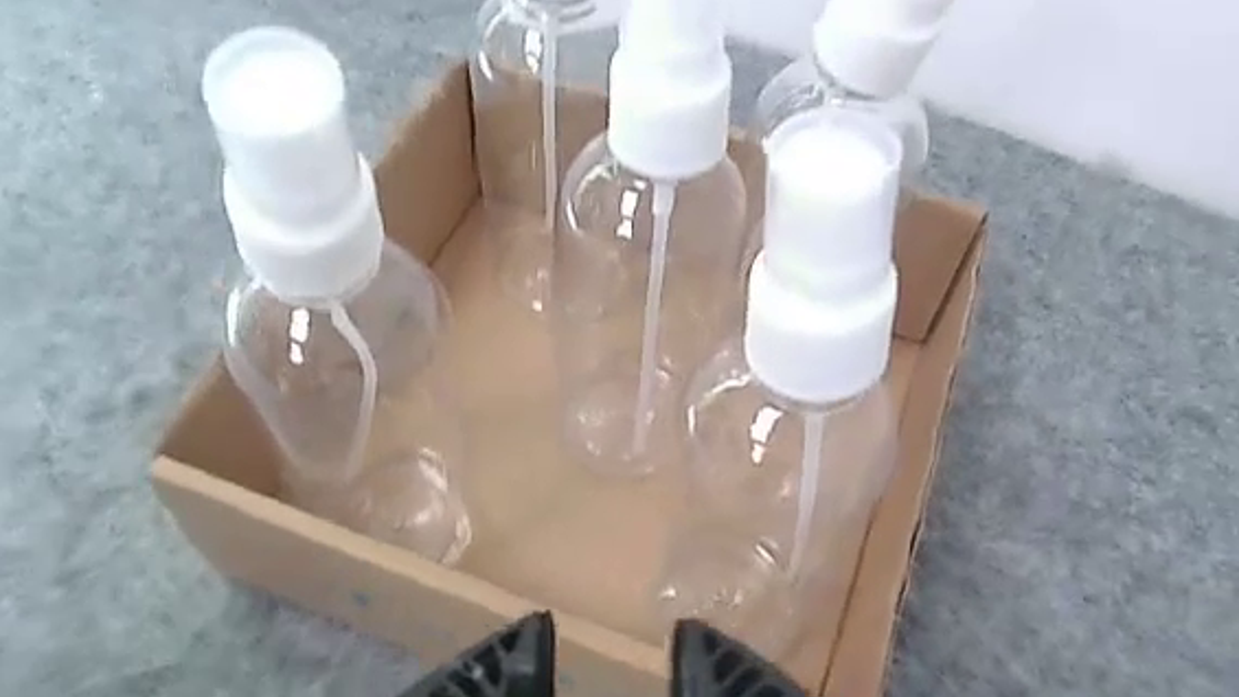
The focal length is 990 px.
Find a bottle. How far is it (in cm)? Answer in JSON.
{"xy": [334, 314], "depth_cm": 16.5}
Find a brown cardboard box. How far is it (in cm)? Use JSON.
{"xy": [569, 544], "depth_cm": 26.5}
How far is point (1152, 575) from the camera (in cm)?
27.9
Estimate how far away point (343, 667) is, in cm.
23.9
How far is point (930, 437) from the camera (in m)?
0.25
